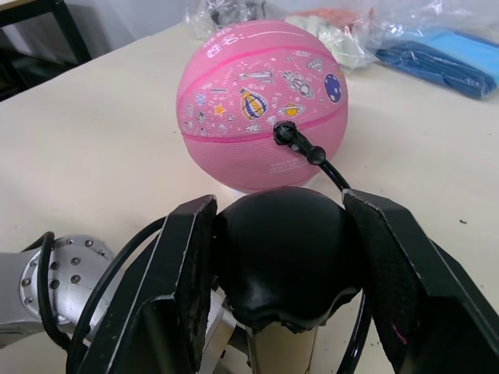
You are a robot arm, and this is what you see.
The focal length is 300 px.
Q: How wide do my fingers need to spread to hold the black handle? Measure in inches.
A: 1.6
